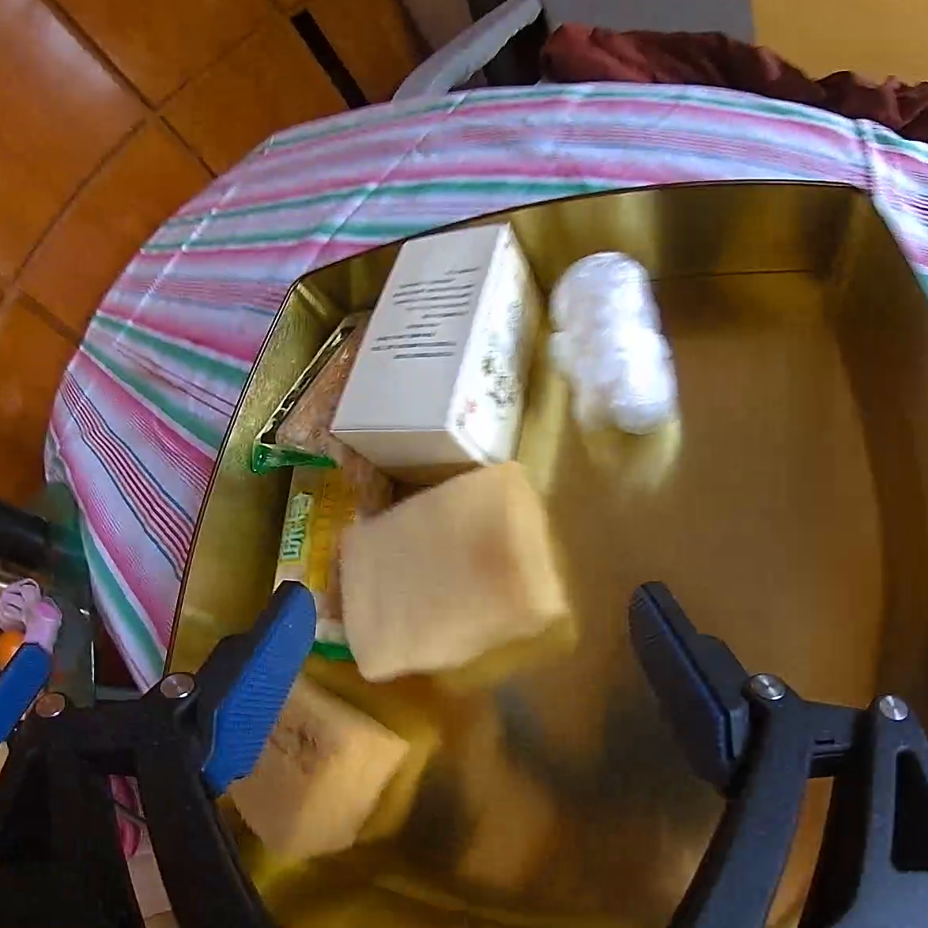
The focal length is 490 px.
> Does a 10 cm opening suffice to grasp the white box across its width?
yes
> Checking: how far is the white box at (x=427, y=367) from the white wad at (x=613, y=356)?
6.3 cm
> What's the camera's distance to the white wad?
15.5 cm
